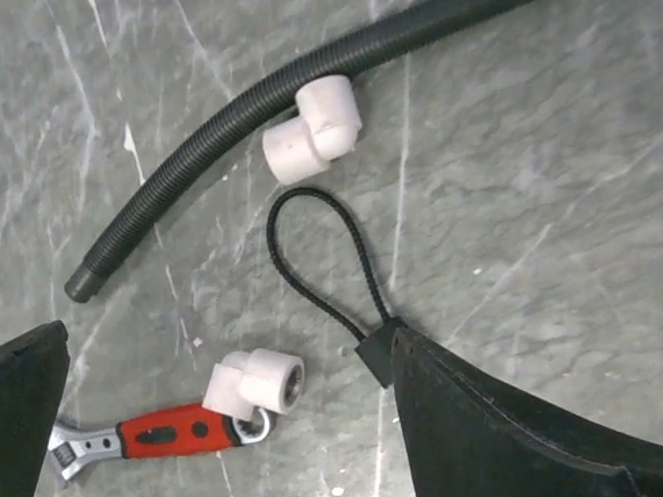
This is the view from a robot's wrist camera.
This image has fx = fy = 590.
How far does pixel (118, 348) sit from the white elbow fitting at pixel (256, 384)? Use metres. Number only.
0.148
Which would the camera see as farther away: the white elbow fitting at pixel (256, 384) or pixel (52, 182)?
pixel (52, 182)
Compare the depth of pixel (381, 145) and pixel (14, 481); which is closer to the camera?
pixel (14, 481)
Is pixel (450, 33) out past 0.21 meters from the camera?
yes
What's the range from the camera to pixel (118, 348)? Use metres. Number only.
0.453
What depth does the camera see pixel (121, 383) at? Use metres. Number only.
0.452
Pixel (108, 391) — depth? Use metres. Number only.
0.458
